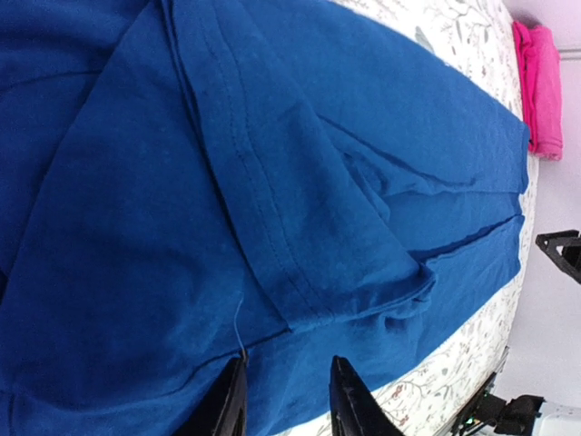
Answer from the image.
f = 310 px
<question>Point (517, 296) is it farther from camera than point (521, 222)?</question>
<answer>Yes.</answer>
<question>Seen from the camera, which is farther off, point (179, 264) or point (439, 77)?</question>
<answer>Point (439, 77).</answer>
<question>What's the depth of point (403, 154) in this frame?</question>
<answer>7.2 inches.</answer>
